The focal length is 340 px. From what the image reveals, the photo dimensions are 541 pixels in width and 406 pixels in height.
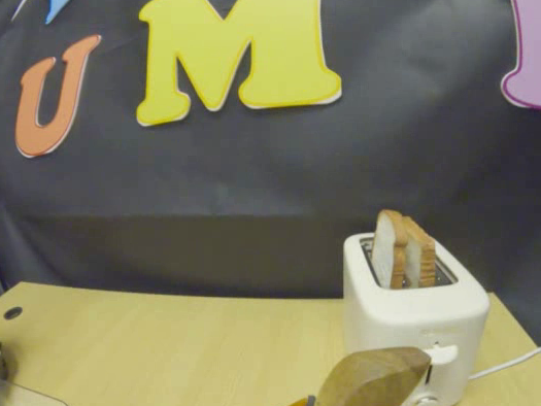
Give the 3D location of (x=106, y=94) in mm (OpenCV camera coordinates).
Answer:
(-334, -266, 602)

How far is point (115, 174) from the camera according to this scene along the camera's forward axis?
0.617m

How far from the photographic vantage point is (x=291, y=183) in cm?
50.1

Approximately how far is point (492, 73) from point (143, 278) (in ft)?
2.410

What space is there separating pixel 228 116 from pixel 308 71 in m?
0.143

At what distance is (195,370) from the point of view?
0.395m

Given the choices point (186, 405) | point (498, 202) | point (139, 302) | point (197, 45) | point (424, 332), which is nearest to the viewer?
point (424, 332)

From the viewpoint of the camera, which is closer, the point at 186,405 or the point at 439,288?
the point at 439,288

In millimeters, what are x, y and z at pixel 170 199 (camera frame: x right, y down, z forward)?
(-174, -14, 581)

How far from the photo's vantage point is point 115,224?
0.641 metres

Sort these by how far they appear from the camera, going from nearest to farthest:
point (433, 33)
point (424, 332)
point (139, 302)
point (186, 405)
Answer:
1. point (424, 332)
2. point (186, 405)
3. point (433, 33)
4. point (139, 302)

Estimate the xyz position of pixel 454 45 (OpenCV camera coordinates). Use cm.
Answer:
(22.2, -25.5, 36.2)

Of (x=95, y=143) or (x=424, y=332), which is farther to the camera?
(x=95, y=143)

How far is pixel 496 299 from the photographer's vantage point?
1.526 feet

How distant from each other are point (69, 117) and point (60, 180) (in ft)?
0.528

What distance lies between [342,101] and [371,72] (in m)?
0.061

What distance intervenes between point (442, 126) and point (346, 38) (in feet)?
0.627

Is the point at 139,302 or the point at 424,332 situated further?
the point at 139,302

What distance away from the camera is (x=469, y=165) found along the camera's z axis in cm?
40.7

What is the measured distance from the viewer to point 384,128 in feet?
1.411

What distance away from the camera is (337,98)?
0.445 meters

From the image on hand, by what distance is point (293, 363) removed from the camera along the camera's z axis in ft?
1.298

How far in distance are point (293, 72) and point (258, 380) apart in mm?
470
